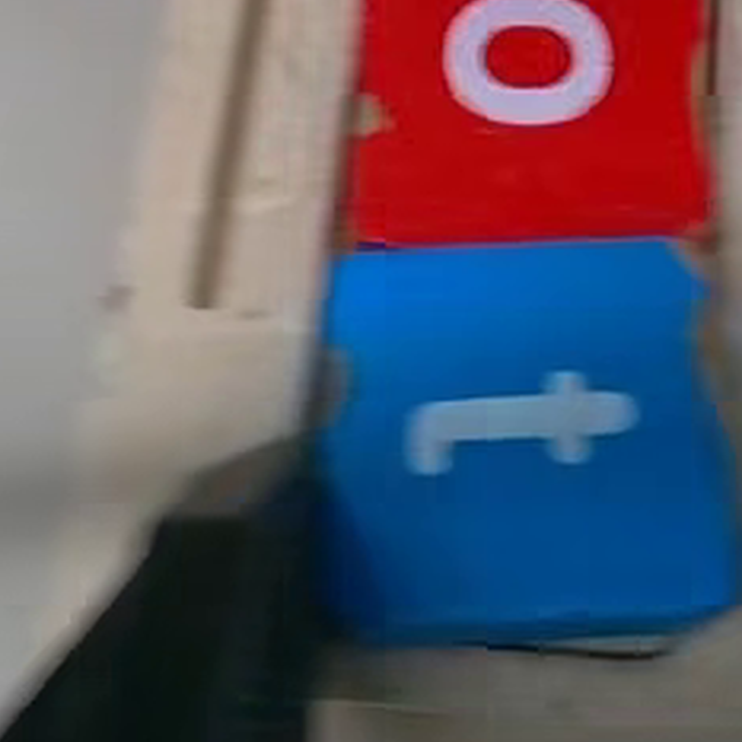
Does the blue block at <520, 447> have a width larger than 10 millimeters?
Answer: Yes
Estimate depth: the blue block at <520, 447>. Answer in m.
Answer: 0.098
